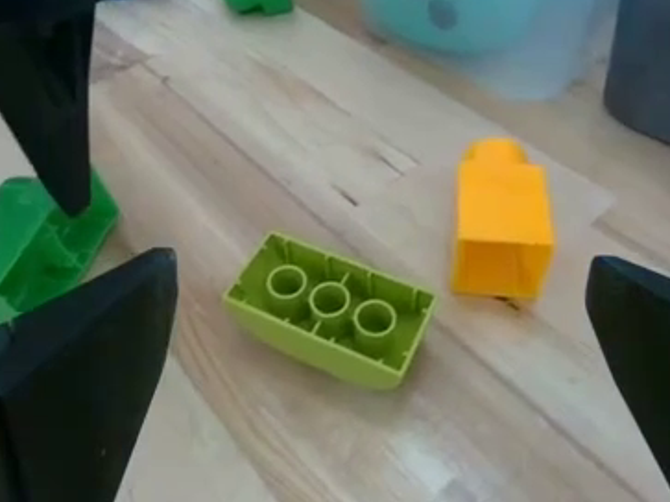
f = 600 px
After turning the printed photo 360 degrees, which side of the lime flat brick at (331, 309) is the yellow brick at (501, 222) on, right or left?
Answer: right
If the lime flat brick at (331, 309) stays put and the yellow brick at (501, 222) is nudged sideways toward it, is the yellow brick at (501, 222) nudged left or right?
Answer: left
